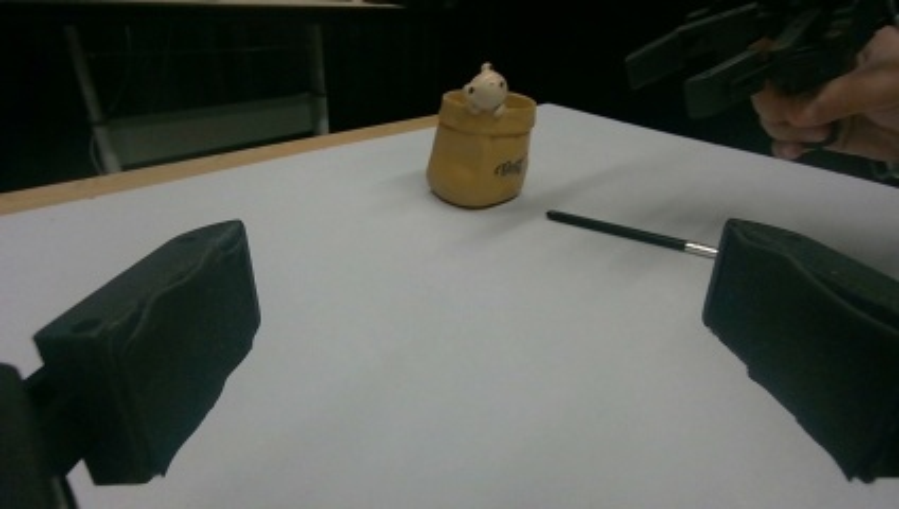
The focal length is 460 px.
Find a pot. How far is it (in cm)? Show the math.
Pixel: (482, 149)
Endpoints: (468, 208), (497, 73)
Apparent span = sqrt((497 - 468)**2 + (208 - 73)**2) = 138 px
Real span ~ 10.2 cm
Distance from the camera = focal length * real span / apparent span = 460 * 10.2 / 138 = 34.0 cm
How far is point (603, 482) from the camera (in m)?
0.169
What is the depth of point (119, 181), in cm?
41.7
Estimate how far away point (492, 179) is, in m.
0.358
